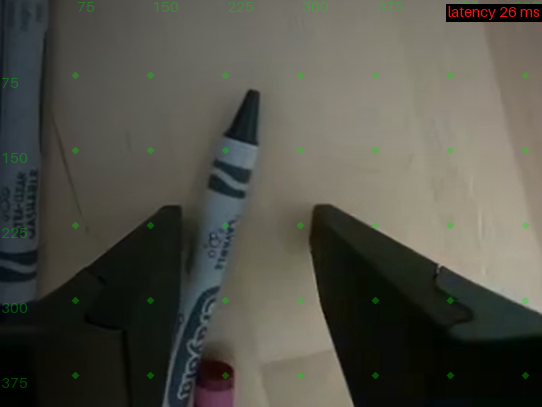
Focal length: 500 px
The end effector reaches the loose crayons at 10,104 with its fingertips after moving 5cm left, 3cm up and 0cm forward.
